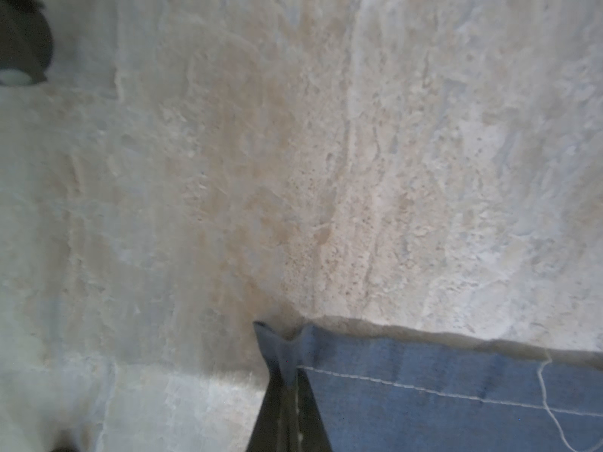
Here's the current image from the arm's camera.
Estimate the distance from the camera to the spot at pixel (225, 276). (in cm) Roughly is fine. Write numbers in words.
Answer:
eight centimetres
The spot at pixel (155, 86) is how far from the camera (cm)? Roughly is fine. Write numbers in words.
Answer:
seven centimetres
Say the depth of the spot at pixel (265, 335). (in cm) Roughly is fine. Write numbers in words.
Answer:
nine centimetres
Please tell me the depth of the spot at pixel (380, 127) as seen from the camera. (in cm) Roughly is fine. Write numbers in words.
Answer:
eight centimetres
